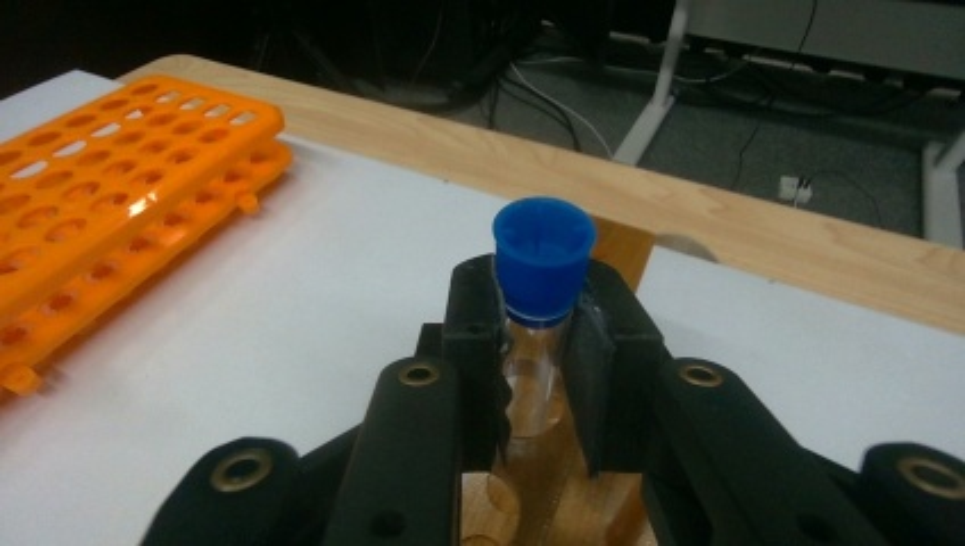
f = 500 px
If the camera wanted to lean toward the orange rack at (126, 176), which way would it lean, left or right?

Left

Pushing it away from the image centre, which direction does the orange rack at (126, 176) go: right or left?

Left

